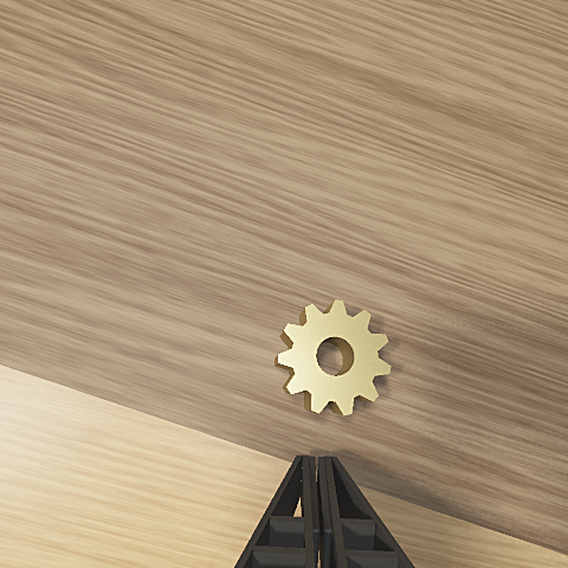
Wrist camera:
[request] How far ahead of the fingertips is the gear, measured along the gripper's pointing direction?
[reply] The gear: 1.1 cm.
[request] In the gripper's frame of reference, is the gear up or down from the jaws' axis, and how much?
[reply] Go 3.5 cm up.
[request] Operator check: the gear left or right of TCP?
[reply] Right, no doubt.
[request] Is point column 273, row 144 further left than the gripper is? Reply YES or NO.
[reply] YES.
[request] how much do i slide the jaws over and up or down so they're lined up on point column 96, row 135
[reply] I'd say 7.5 cm left and 10.0 cm up.
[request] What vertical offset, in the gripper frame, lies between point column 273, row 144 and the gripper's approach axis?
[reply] Go 9.7 cm up.
